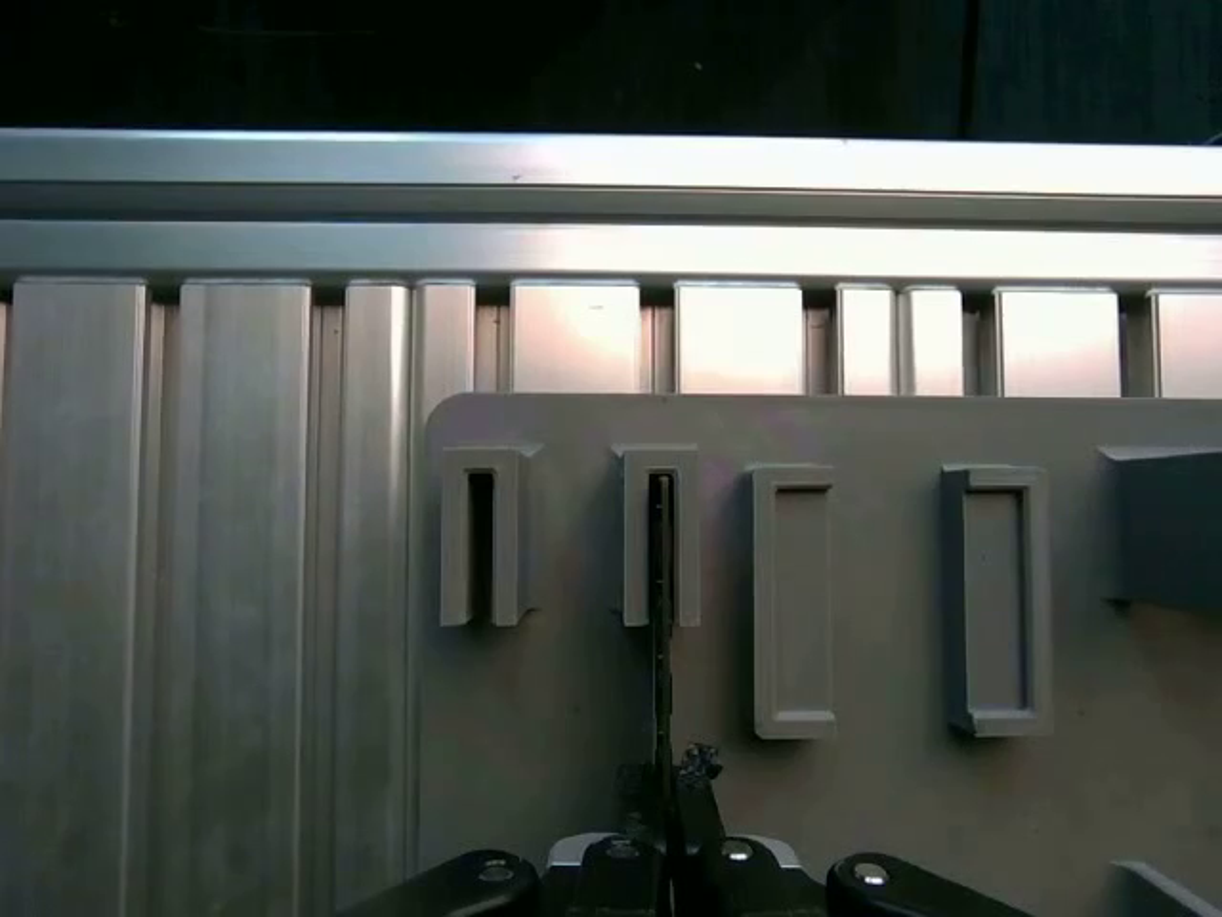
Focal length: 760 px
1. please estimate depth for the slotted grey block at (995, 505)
6.5 inches
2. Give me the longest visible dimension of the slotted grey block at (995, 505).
2.3 inches
